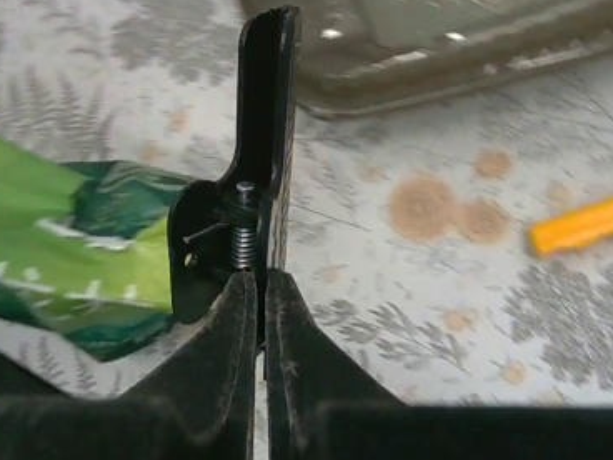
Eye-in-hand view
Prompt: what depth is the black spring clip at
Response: About 0.147 meters

